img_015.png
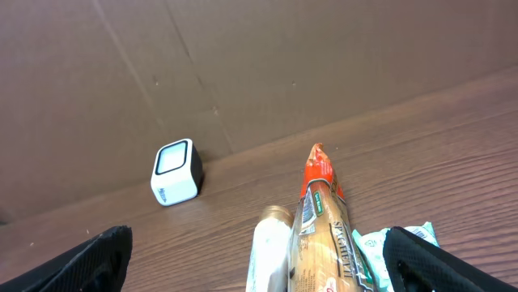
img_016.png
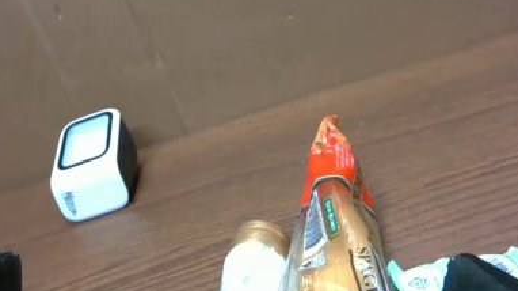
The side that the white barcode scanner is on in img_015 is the left.
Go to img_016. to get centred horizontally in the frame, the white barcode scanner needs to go right.
